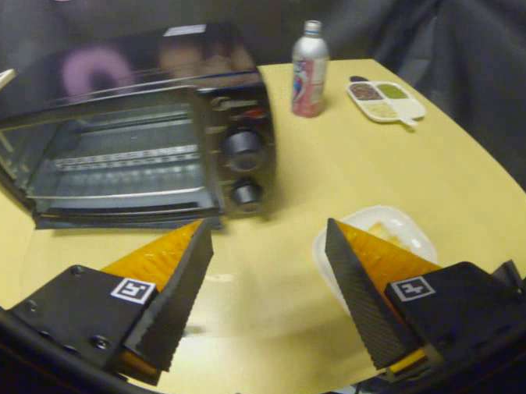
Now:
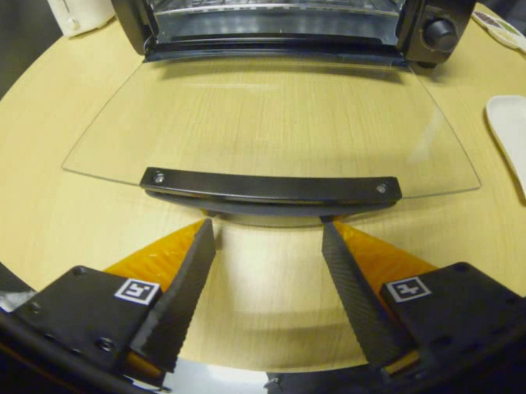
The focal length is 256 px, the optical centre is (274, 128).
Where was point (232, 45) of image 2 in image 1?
[89, 219]
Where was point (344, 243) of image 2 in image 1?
on the gripper
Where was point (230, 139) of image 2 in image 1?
hidden
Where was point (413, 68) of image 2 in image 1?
[244, 210]
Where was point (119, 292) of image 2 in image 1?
on the gripper
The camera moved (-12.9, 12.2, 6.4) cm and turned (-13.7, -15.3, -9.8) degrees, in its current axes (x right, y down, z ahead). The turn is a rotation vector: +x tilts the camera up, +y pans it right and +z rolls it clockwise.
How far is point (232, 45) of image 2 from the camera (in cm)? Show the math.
In image 1: (89, 219)
Lens distortion: too large to triangulate
Depth by eye: about 23.7 cm
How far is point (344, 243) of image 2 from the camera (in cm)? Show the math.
In image 1: it moves with the camera, so can't triangulate
Depth by eye: about 11.2 cm
